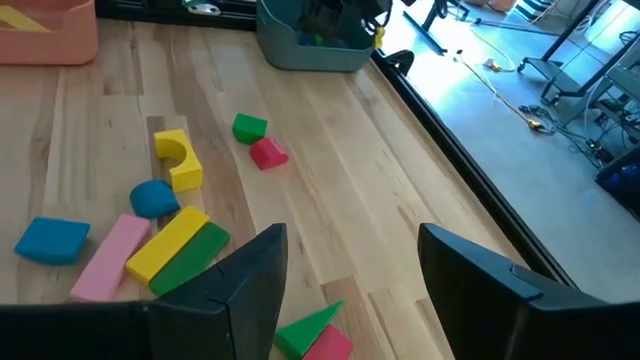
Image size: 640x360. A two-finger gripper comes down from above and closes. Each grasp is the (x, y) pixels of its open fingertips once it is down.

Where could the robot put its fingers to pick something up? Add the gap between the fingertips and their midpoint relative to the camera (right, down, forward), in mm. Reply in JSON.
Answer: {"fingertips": [[43, 277], [76, 219]], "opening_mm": 52, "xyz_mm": [-215, 54, 262]}

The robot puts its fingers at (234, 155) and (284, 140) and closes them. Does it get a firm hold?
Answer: Yes

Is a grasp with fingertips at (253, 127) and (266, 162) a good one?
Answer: No

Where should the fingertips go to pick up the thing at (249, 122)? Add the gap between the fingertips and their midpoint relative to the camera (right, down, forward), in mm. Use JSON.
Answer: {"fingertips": [[238, 154], [281, 140]], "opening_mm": 61, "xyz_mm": [-79, -41, 397]}

